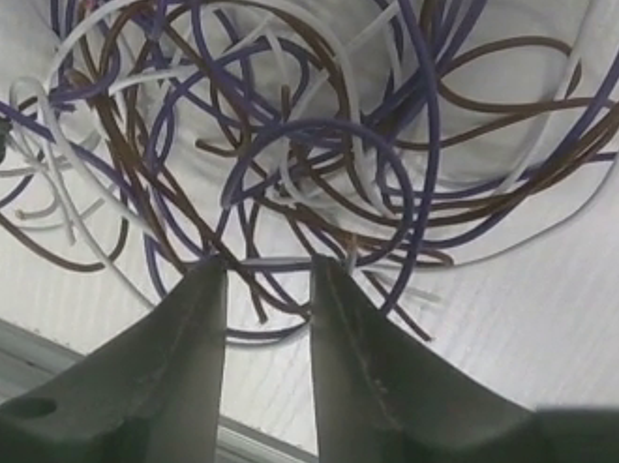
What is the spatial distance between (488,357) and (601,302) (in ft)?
0.11

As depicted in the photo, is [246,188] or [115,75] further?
[246,188]

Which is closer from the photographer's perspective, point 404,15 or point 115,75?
point 404,15

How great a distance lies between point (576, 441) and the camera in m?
0.03

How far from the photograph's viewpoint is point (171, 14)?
17.7cm

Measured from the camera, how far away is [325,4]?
17.3 cm

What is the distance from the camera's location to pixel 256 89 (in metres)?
0.19

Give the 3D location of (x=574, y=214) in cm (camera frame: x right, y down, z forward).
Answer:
(6.6, -0.5, 18.4)

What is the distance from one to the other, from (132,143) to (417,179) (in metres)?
0.08

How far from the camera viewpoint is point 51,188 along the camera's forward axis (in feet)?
0.71

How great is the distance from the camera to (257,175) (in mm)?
203

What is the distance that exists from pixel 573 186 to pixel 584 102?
2.5cm

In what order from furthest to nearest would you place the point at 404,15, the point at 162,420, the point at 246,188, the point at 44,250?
1. the point at 44,250
2. the point at 246,188
3. the point at 404,15
4. the point at 162,420

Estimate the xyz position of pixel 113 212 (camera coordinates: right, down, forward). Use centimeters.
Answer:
(-5.9, -0.6, 22.0)

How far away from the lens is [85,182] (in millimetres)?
217

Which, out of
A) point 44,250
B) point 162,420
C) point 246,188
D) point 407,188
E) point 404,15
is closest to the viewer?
point 162,420

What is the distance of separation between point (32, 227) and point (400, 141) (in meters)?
0.12

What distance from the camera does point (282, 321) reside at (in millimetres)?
228

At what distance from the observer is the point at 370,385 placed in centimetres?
8.4

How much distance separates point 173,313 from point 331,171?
91mm

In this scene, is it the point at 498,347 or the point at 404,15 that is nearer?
the point at 404,15

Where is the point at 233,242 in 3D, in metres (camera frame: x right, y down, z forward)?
(-0.022, 0.003, 0.218)

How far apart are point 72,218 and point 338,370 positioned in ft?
0.47
